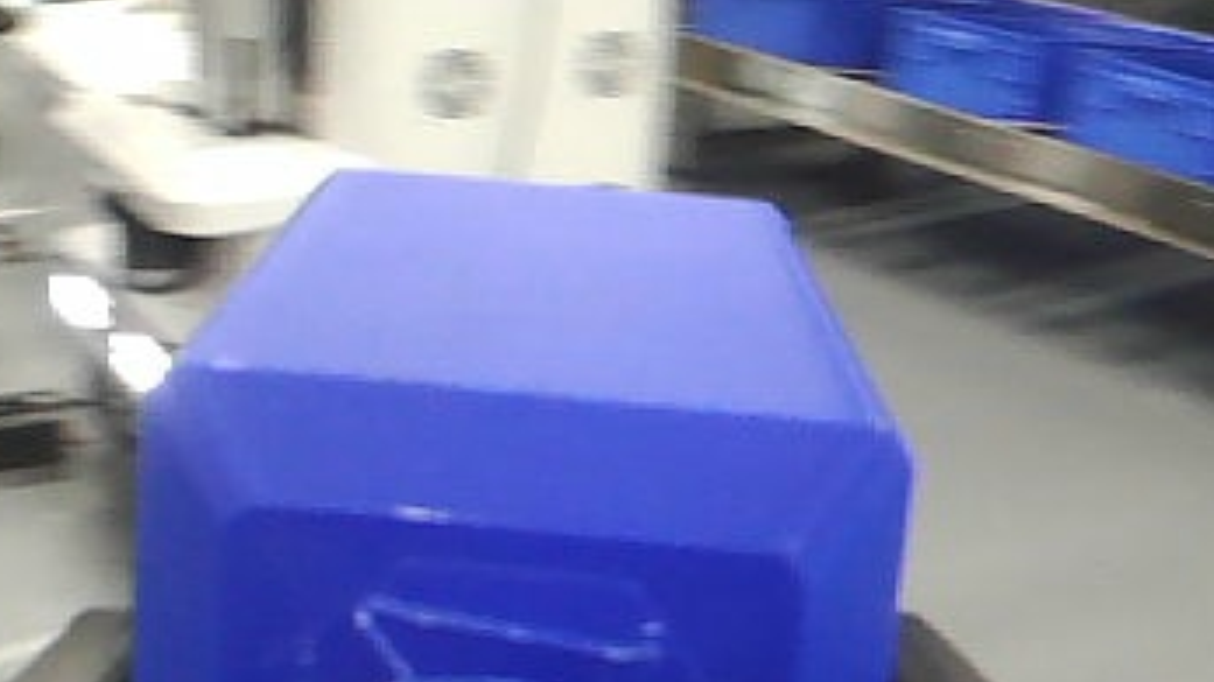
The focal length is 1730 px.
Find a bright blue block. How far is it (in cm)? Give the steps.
Position in the image: (526, 501)
Edge pixels: (134, 620), (894, 679)
Span in the image = √((894 - 134)² + (679 - 620)²) = 762 px
Physical span ≈ 4.7 cm
Distance = focal length × physical span / span in the image = 1730 × 4.7 / 762 = 10.7 cm
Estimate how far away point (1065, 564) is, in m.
2.320
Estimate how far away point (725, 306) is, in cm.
12.9
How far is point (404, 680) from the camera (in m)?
0.101
